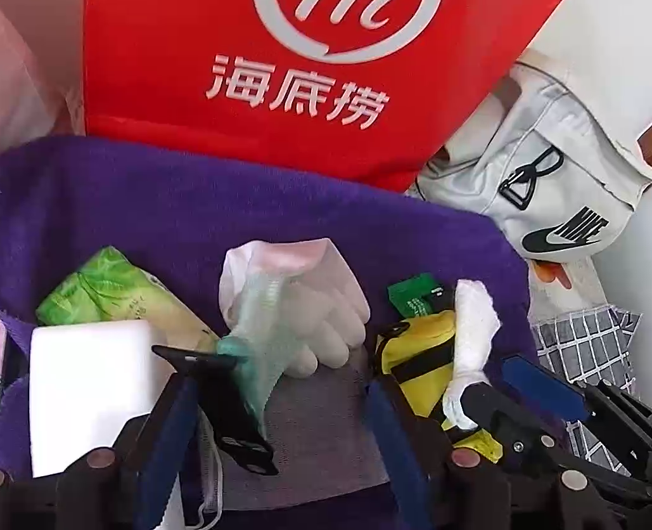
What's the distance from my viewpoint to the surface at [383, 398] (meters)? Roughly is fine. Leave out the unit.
0.10
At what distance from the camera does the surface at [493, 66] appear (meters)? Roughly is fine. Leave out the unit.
0.19
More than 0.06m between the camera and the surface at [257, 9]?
Yes.
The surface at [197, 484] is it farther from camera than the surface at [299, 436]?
No.
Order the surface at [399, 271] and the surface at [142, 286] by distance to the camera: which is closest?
surface at [142, 286]
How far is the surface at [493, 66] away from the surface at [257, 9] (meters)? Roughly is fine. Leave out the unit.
0.13
